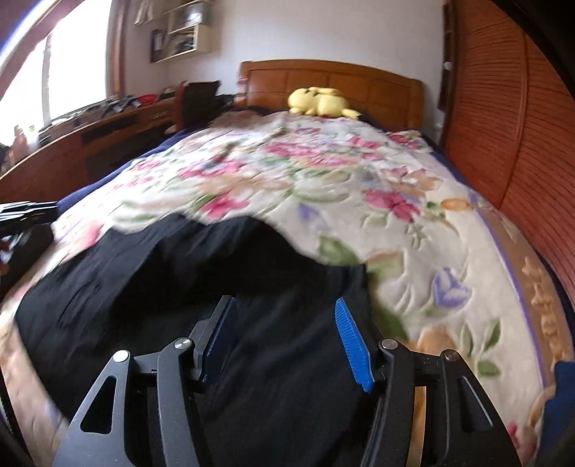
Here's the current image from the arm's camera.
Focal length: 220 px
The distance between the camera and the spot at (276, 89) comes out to 1.4 metres.
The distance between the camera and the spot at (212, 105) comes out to 1.2 metres.
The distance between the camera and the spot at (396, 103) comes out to 1.2 metres.
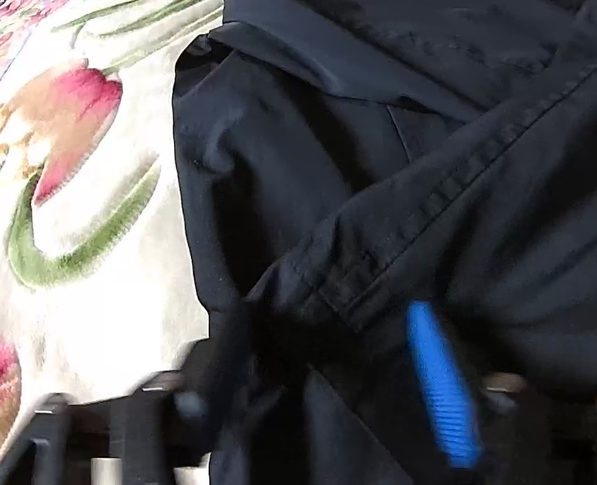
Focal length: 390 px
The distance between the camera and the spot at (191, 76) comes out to 0.2 metres.
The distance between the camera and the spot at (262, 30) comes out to 0.2 metres.
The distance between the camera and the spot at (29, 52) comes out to 0.3 metres.
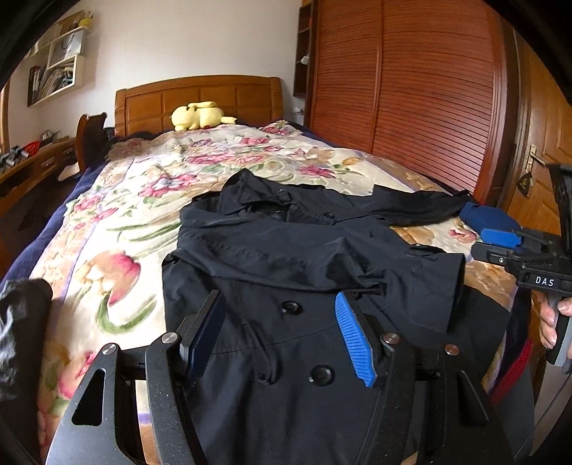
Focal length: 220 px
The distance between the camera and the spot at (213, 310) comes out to 0.1 metres.
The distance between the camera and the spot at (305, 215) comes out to 0.5 metres.
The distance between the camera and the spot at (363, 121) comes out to 1.1 metres.
